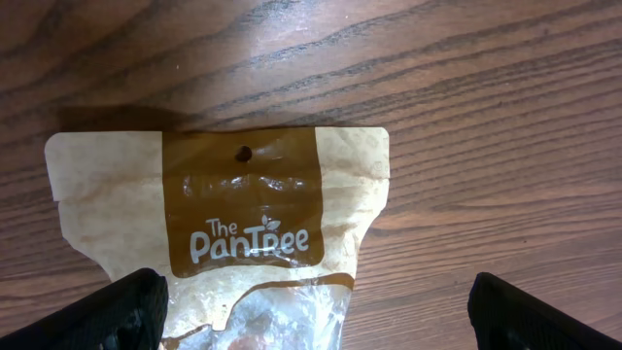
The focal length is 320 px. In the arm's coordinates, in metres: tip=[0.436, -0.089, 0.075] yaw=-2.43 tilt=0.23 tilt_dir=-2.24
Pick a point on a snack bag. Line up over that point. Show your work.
Snack bag: pixel (238, 210)
Spot straight below the gripper: (283, 203)
Gap right in the picture ~ -0.019 m
Gap up in the picture ~ -0.001 m
Picture right, in the arm's axes = (cos(yaw), sin(yaw)) = (cos(-2.43), sin(-2.43)) = (-0.757, -0.653)
Picture up, in the arm's axes = (-sin(yaw), cos(yaw)) = (0.653, -0.757)
Move = gap right * picture right + gap up * picture up = -0.019 * (-0.757, -0.653) + (-0.001) * (0.653, -0.757) = (0.014, 0.013) m
Target = tip + move = (0.436, -0.089) + (0.014, 0.013) = (0.450, -0.076) m
Distance to move = sqrt(0.014**2 + 0.013**2) = 0.019 m
Lined up before the move (within 0.02 m)? 0.019 < 0.02, so yes
